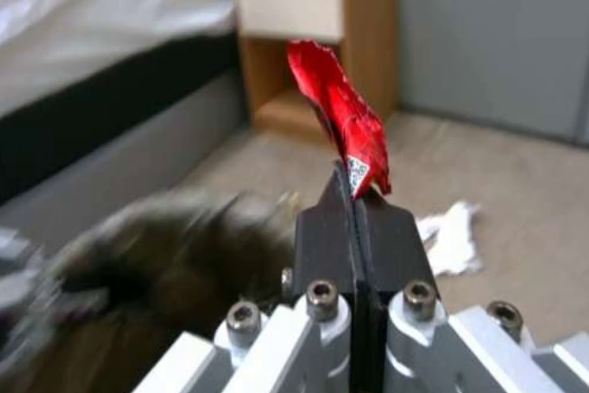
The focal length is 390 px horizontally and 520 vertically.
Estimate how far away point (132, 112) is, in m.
1.008
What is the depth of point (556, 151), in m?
1.029
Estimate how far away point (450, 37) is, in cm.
112.6
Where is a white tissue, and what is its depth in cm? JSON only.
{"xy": [453, 257], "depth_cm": 79.0}
